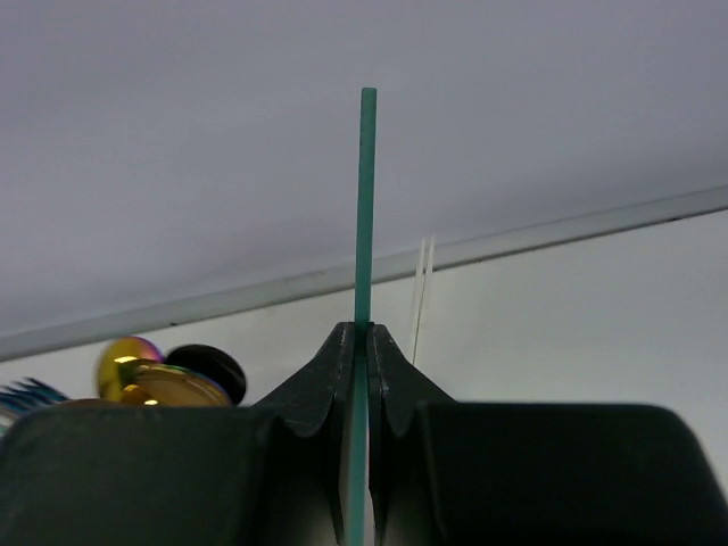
<question>Camera-to-spot at (536, 72) range?</question>
<answer>27.4 cm</answer>
<question>Camera-to-spot at (113, 99) range?</question>
<answer>25.3 cm</answer>
<question>Camera-to-spot at (124, 456) range?</question>
<answer>3.2 cm</answer>
<question>Camera-to-spot at (275, 256) range?</question>
<answer>40.4 cm</answer>
<question>Camera-to-spot at (511, 18) range?</question>
<answer>24.4 cm</answer>
